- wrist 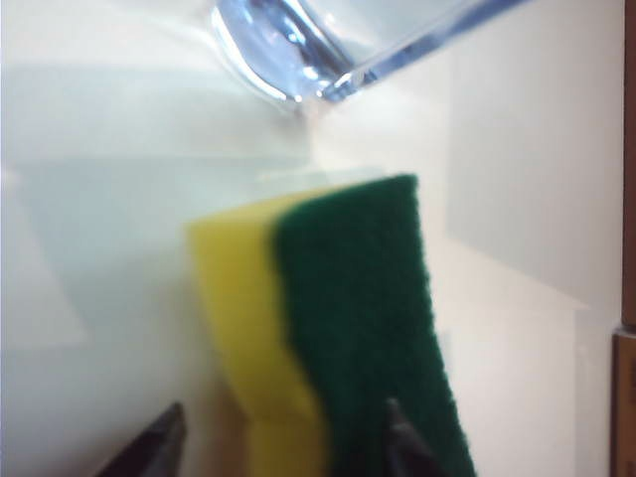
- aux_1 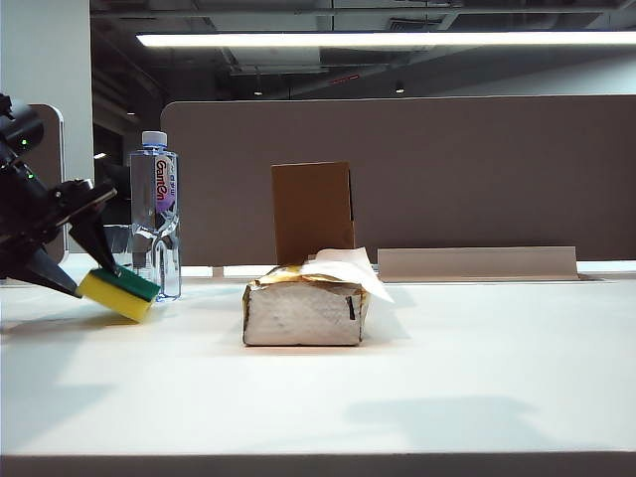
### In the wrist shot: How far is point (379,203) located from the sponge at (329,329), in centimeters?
Roughly 5 centimetres.

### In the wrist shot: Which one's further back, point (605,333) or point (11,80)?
Point (605,333) is the farther one.

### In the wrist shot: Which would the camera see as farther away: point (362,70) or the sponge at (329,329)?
Farther: point (362,70)

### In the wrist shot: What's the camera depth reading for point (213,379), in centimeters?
Somewhere near 13 centimetres.

